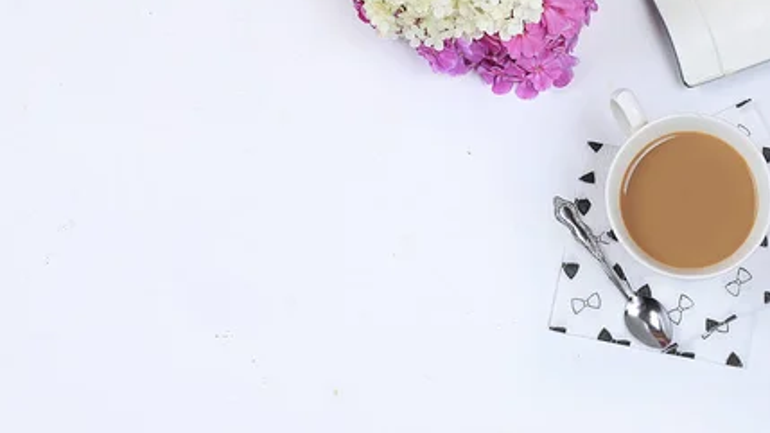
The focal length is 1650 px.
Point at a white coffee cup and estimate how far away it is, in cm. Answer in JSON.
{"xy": [666, 128], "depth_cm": 100.6}
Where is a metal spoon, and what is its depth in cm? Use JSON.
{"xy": [636, 304], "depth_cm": 102.8}
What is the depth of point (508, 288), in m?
1.036
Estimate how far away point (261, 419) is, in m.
1.033
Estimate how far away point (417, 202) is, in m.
1.041
